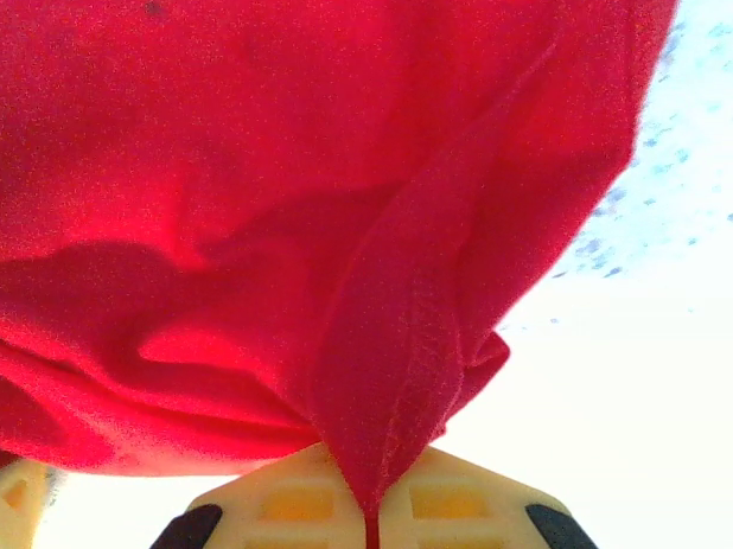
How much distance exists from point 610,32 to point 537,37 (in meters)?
0.016

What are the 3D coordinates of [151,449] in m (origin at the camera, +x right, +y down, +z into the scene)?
(-0.054, 0.044, 0.114)

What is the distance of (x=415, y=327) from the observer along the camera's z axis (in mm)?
102

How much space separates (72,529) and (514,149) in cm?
16.0

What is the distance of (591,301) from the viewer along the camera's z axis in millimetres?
119

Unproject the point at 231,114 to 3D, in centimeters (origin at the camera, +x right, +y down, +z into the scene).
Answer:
(-3.1, -3.7, 10.7)

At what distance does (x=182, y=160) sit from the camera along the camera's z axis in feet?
0.354

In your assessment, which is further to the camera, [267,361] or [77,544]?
[77,544]

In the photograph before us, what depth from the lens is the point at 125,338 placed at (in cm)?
10.9

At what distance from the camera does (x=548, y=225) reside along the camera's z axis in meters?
0.109

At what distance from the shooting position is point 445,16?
10.2 centimetres

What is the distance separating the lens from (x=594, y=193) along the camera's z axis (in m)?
0.109

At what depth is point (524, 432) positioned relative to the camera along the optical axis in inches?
5.00

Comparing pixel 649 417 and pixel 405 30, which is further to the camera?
pixel 649 417

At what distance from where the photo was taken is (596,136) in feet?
0.350

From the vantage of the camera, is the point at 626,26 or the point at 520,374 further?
the point at 520,374

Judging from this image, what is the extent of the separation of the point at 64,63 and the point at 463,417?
0.423ft

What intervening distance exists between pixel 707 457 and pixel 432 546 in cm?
11.5

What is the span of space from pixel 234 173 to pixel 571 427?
11.1cm

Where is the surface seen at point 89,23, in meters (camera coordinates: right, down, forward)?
(-0.060, -0.055, 0.101)

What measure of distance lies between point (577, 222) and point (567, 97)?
0.093 feet
